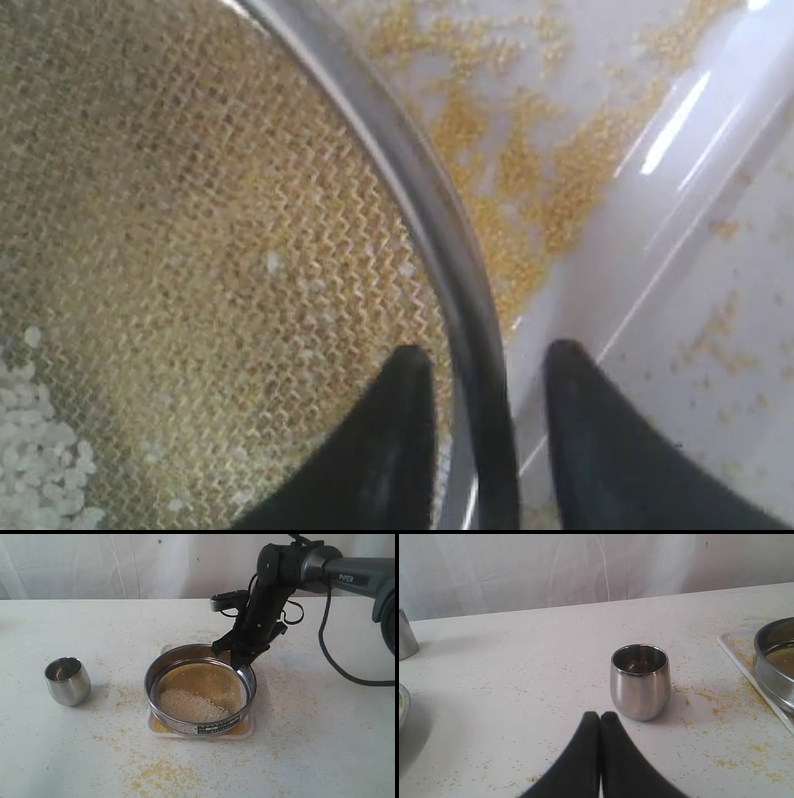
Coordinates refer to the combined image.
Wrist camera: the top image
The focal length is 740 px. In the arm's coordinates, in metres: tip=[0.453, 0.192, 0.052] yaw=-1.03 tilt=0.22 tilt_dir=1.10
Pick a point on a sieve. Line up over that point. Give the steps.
Sieve: pixel (370, 103)
Going straight down, the gripper lands at: (497, 346)
Error right in the picture ≈ -0.024 m
Error up in the picture ≈ 0.049 m
Picture right, in the arm's axes = (cos(yaw), sin(yaw)) = (cos(-1.03), sin(-1.03)) = (0.515, -0.857)
Picture up, in the arm's axes = (-sin(yaw), cos(yaw)) = (0.857, 0.515)
Move = error right · picture right + error up · picture up = -0.024 · (0.515, -0.857) + 0.049 · (0.857, 0.515) = (0.030, 0.046) m
New position = tip + move = (0.453, 0.192) + (0.030, 0.046) = (0.483, 0.238) m
Length of the move = √(0.030² + 0.046²) = 0.055 m
Lined up before moving (within 0.02 m)? 0.055 ≥ 0.02, so no
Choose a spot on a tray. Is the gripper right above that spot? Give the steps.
Tray: pixel (744, 71)
Going straight down, the gripper lands at: (497, 346)
Error right in the picture ≈ 0.044 m
Error up in the picture ≈ 0.056 m
Picture right, in the arm's axes = (cos(yaw), sin(yaw)) = (cos(-1.03), sin(-1.03)) = (0.515, -0.857)
Picture up, in the arm's axes = (-sin(yaw), cos(yaw)) = (0.857, 0.515)
Move = error right · picture right + error up · picture up = 0.044 · (0.515, -0.857) + 0.056 · (0.857, 0.515) = (0.071, -0.009) m
New position = tip + move = (0.453, 0.192) + (0.071, -0.009) = (0.524, 0.183) m
Length of the move = √(0.071² + (-0.009)²) = 0.072 m
Lined up (within 0.02 m)? 0.072 ≥ 0.02, so no
